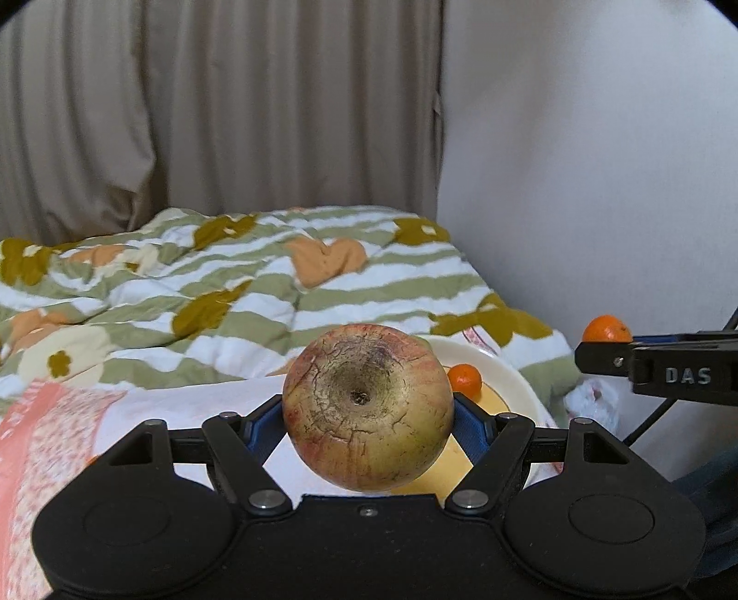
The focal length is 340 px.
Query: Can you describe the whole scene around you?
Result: My black gripper is in front, with a round red-green fruit between its jaws and a pale plate with a small orange fruit behind it. The plate sits on a white cloth with a pink patterned border. Further back there is bedding with green and white stripes and flowers, grey-brown curtains and a plain pale wall.
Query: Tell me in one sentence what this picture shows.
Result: It shows a black gripper with a round red-green fruit between its jaws, in a room with striped floral bedding and curtains in the background.
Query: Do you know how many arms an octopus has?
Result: An octopus has eight arms.
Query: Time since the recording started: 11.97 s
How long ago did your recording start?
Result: 11.97 seconds ago
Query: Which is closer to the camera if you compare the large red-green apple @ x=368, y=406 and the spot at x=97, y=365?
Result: Closer: the large red-green apple @ x=368, y=406
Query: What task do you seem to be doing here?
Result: I seem to be moving a round red-green fruit with my gripper, near a plate on a white cloth.
